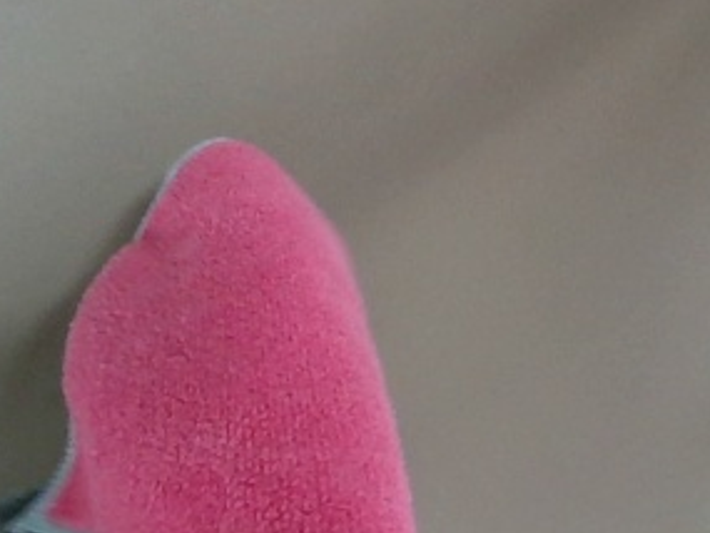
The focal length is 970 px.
cloth position in the image: (245, 427)
distance from the spot at (392, 185) to the spot at (621, 526): 11.6 inches
